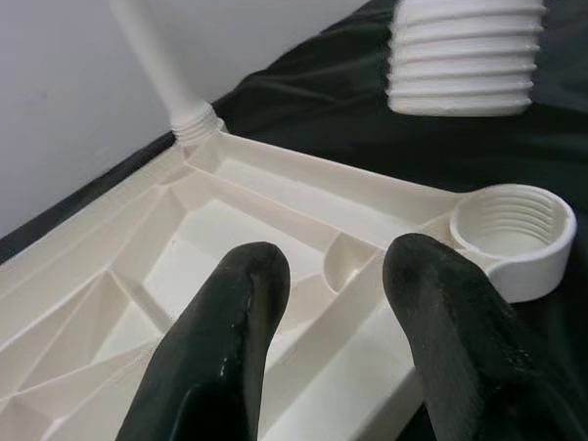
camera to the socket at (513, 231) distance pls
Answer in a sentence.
I'd say 19.8cm.
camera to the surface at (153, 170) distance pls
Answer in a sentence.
I'd say 40.9cm.
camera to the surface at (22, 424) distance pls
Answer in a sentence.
I'd say 23.9cm.
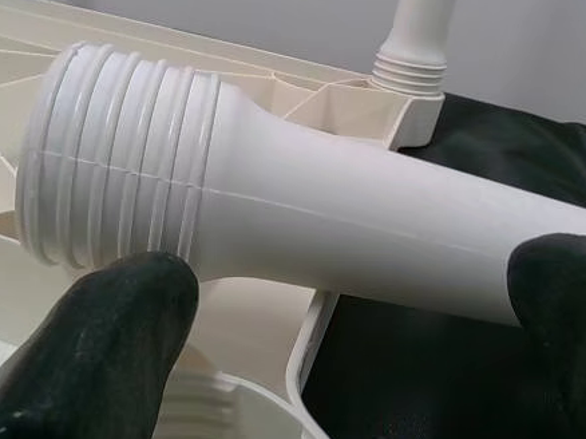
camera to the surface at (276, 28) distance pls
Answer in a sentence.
I'd say 61.2cm.
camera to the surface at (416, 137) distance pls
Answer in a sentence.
I'd say 36.6cm.
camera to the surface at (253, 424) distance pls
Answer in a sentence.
I'd say 10.4cm.
